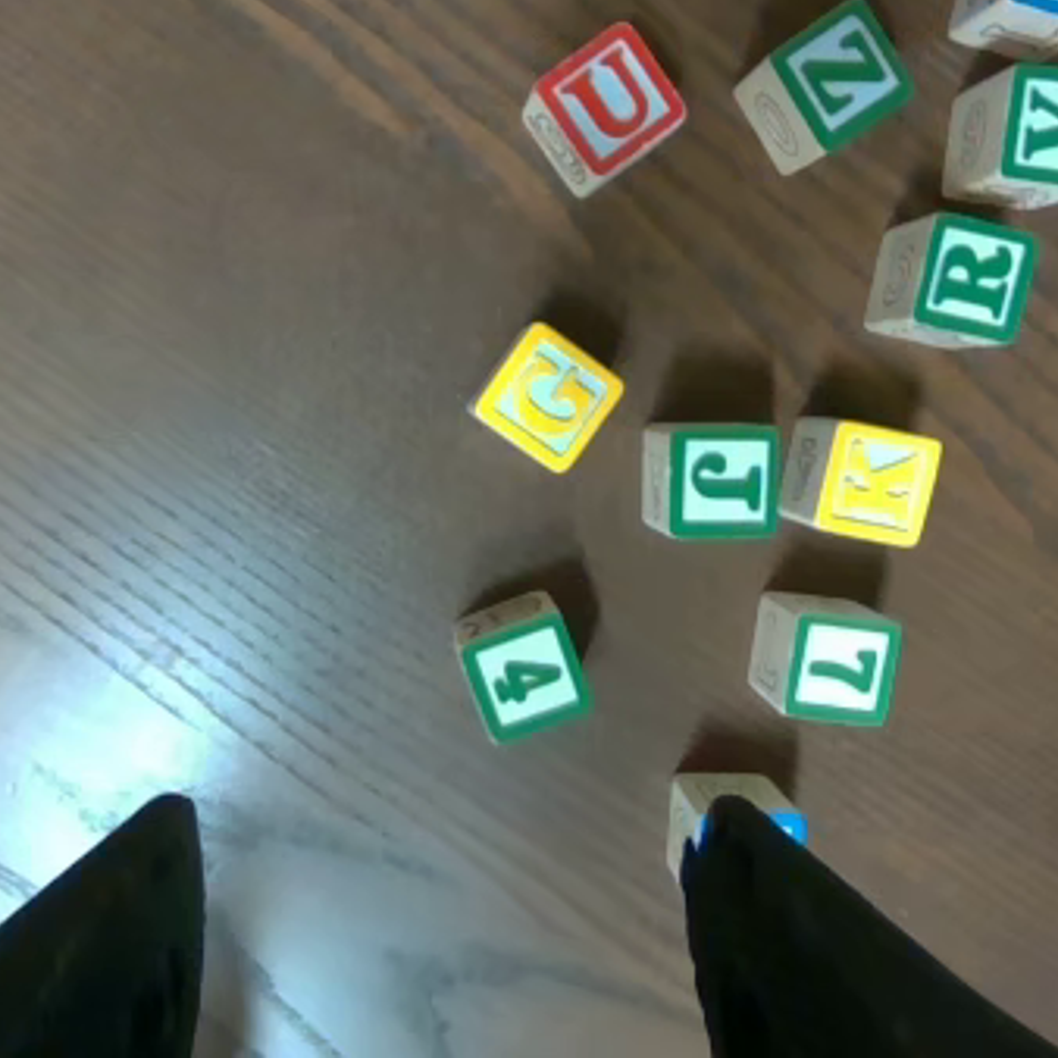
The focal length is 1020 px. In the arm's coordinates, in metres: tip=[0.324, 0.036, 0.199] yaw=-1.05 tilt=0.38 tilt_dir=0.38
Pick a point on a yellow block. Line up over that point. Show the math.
Yellow block: at (546, 402)
Where the gripper would land: (396, 554)
Error right in the image ≈ 0.038 m
Error up in the image ≈ 0.045 m
Image right, in the arm's axes = (cos(yaw), sin(yaw)) = (cos(-1.05), sin(-1.05)) = (0.498, -0.867)
Image up, in the arm's axes = (-sin(yaw), cos(yaw)) = (0.867, 0.498)
Move = error right × image right + error up × image up = 0.038 × (0.498, -0.867) + 0.045 × (0.867, 0.498) = (0.058, -0.011) m
New position = tip + move = (0.324, 0.036) + (0.058, -0.011) = (0.382, 0.025) m
Length of the move = √(0.058² + (-0.011)²) = 0.059 m
Lined up before the move (within 0.02 m)? 0.059 ≥ 0.02, so no
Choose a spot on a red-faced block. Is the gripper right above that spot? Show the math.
Red-faced block: at (602, 107)
Where the gripper would land: (396, 554)
Error right in the image ≈ 0.052 m
Error up in the image ≈ 0.120 m
Image right, in the arm's axes = (cos(yaw), sin(yaw)) = (cos(-1.05), sin(-1.05)) = (0.498, -0.867)
Image up, in the arm's axes = (-sin(yaw), cos(yaw)) = (0.867, 0.498)
Move = error right × image right + error up × image up = 0.052 × (0.498, -0.867) + 0.120 × (0.867, 0.498) = (0.130, 0.015) m
New position = tip + move = (0.324, 0.036) + (0.130, 0.015) = (0.454, 0.051) m
Length of the move = √(0.130² + 0.015²) = 0.131 m
Lined up (within 0.02 m)? 0.131 ≥ 0.02, so no
